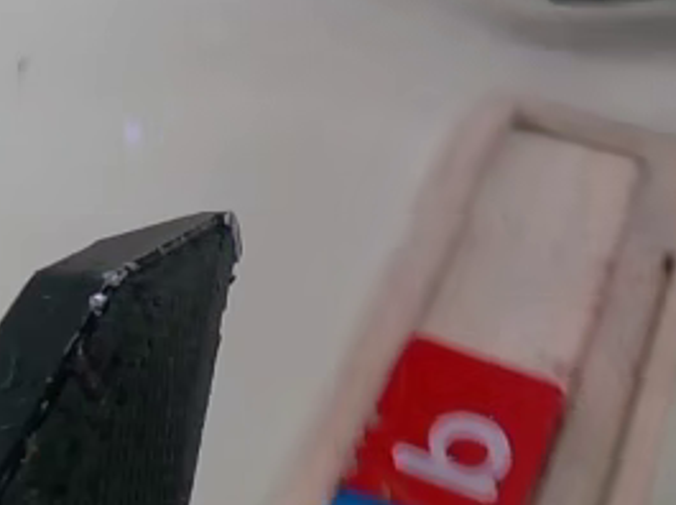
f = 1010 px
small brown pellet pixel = Small brown pellet not visible.
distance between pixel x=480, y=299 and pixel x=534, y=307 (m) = 0.011
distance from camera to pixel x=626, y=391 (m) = 0.186
